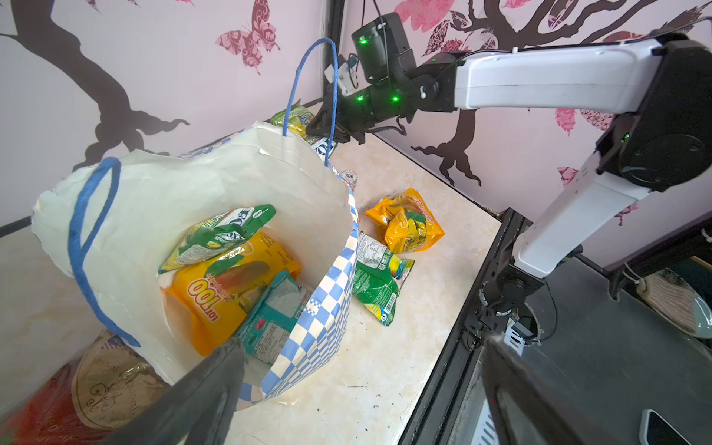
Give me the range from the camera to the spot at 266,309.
41.6 cm.

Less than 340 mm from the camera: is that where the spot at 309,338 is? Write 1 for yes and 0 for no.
1

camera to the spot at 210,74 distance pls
The camera is 61.1 cm from the spot at 210,74.

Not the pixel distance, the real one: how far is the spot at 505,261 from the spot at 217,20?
Around 77.7 cm.

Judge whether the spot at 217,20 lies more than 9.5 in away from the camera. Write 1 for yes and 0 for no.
1

